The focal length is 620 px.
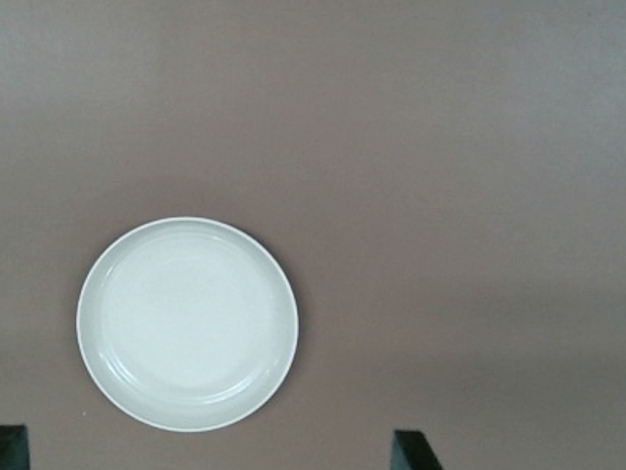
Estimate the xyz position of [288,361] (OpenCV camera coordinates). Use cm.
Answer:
(-2.3, 11.3, 55.5)

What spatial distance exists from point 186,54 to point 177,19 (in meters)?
0.031

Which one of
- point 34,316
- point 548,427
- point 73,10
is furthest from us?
point 548,427

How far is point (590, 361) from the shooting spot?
1.955ft

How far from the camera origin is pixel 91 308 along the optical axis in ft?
1.780

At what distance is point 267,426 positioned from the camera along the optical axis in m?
0.587

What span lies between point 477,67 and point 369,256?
0.191 meters

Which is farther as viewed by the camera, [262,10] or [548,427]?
[548,427]

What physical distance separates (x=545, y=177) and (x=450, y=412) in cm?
23.4

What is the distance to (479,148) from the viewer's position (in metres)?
0.560

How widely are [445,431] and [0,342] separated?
430 mm

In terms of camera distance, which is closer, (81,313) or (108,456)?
(81,313)

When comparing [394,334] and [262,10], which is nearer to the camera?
[262,10]

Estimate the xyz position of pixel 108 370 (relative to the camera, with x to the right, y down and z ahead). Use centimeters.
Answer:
(-18.9, 12.6, 55.6)

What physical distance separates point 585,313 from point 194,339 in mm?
360

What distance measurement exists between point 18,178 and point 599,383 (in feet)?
1.872

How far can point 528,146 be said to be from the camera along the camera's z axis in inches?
22.14

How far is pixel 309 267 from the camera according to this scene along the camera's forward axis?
22.27 inches

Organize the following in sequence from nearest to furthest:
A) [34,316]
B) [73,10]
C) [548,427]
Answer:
[73,10]
[34,316]
[548,427]

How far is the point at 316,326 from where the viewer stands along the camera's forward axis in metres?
0.574

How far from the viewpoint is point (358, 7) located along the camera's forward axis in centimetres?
53.4

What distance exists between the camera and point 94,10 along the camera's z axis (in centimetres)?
51.9

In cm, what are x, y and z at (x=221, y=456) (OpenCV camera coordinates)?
(-8.8, 21.3, 58.9)
